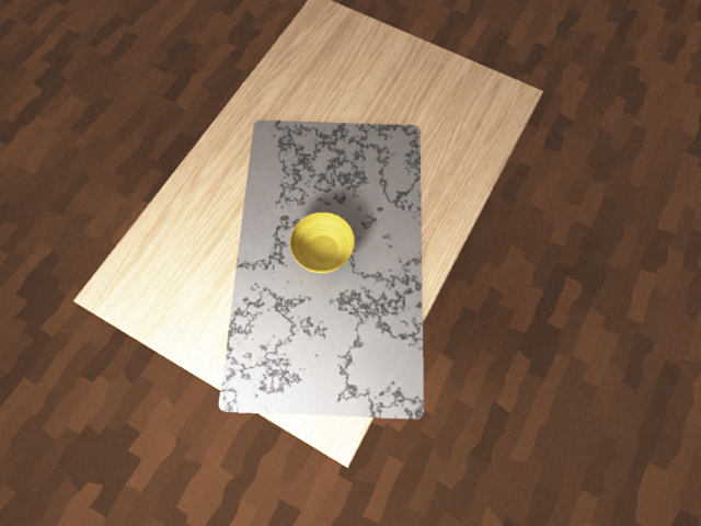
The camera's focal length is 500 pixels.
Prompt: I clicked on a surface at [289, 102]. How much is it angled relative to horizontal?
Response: Around 0 degrees.

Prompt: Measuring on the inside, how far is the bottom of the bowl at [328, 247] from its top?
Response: Around 3.6 cm.

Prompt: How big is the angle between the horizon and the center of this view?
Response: Around 70 degrees.

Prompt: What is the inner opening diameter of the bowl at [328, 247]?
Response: Around 11.7 cm.

